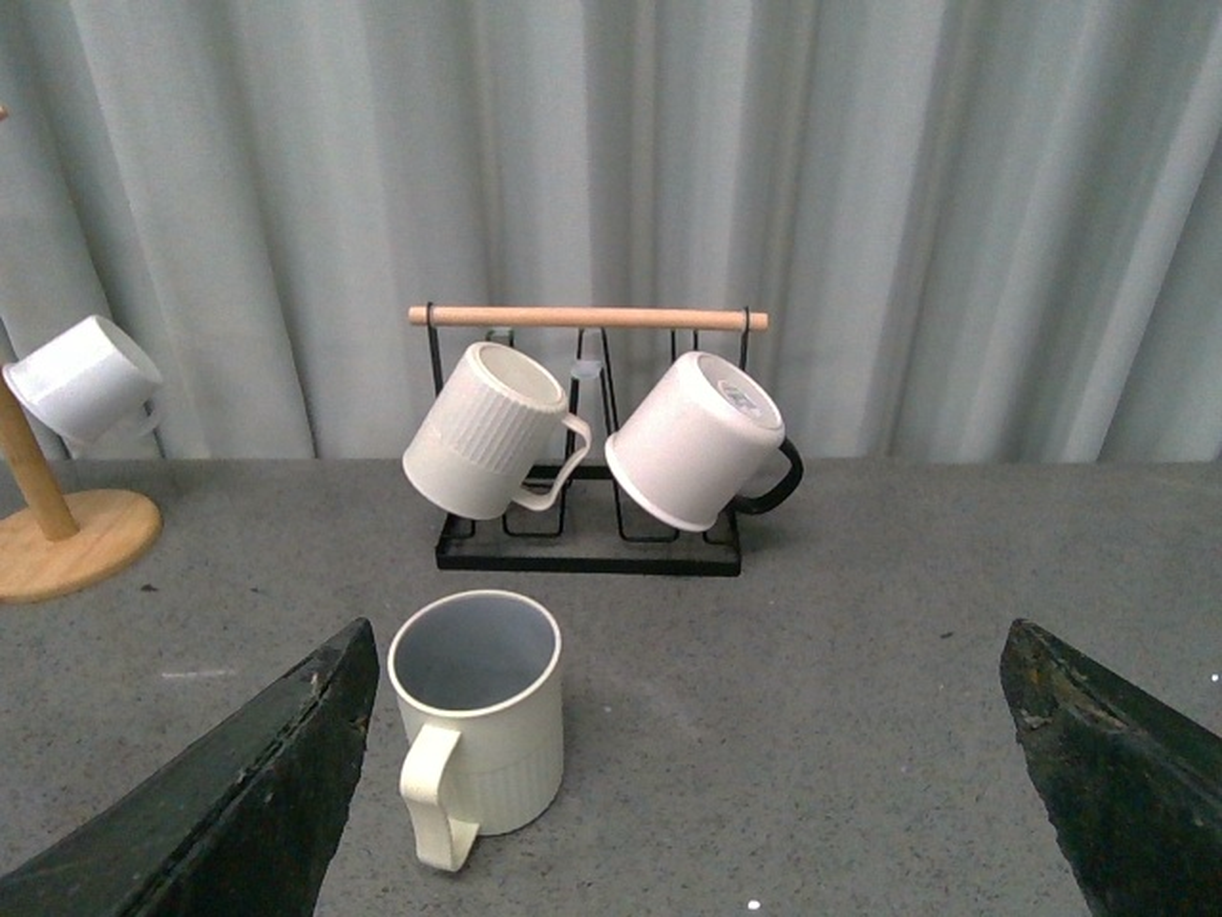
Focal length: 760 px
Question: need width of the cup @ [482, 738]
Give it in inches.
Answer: about 3.0 in

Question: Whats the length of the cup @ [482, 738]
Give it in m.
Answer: about 0.119 m

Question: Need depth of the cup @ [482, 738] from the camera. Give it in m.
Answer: about 0.335 m

